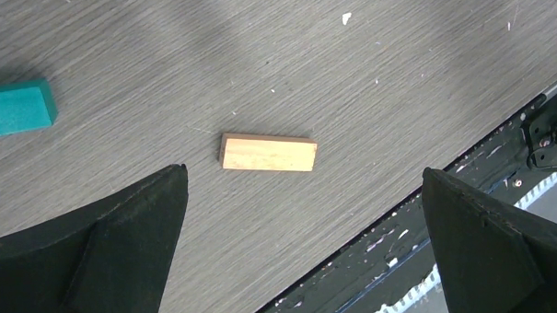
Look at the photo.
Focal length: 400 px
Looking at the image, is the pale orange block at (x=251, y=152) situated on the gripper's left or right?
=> Relative to the end effector, the pale orange block at (x=251, y=152) falls on the left.
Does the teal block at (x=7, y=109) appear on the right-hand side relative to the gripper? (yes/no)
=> no
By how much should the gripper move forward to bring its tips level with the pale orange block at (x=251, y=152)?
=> Measured along the approach axis, the fingertips are short of the pale orange block at (x=251, y=152) by 9.6 cm.
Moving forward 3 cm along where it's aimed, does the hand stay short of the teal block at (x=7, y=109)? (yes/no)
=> yes
